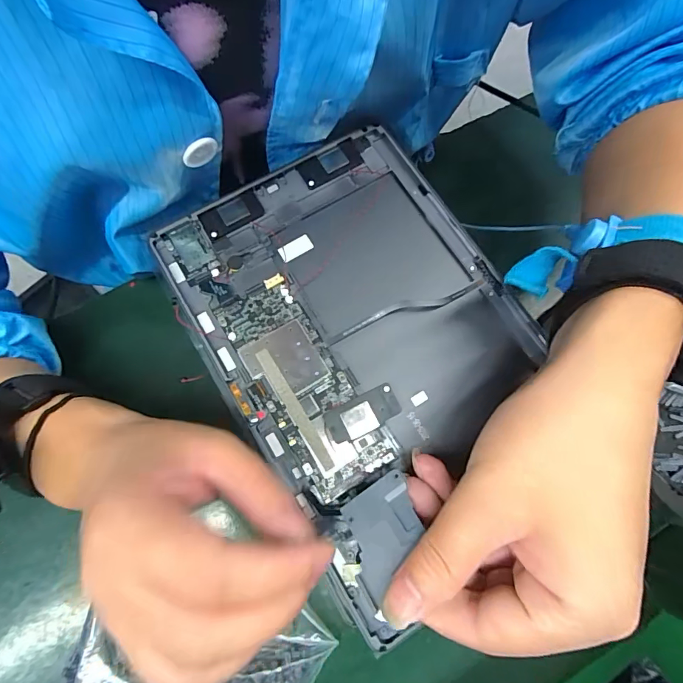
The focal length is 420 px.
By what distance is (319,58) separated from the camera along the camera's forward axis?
0.174 m

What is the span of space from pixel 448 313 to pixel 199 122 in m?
0.167

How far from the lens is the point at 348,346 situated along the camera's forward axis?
9.31 inches

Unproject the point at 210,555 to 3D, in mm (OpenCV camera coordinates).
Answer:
(-41, 68, 132)

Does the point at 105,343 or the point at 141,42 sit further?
the point at 105,343

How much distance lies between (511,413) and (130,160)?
0.650 feet

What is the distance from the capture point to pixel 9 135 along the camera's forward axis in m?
0.174

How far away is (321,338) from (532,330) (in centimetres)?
12.2

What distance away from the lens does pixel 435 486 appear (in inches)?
7.10

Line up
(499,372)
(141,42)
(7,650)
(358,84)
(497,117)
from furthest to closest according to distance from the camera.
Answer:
(497,117), (7,650), (499,372), (358,84), (141,42)

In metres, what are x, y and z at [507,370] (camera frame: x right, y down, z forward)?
(0.096, 0.017, 0.240)

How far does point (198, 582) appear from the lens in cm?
12.9

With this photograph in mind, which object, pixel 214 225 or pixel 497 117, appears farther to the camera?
pixel 497 117

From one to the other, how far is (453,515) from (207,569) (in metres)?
0.083

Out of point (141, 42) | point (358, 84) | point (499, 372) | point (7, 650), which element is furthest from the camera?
point (7, 650)

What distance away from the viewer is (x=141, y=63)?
172mm

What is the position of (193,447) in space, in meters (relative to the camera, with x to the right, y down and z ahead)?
(-0.061, 0.044, 0.173)

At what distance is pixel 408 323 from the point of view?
245mm

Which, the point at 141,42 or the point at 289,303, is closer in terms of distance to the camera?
the point at 141,42

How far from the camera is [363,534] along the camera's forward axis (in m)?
0.173

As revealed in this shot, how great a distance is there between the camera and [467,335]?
0.245m

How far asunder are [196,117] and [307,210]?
0.264 feet

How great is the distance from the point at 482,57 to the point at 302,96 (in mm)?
124
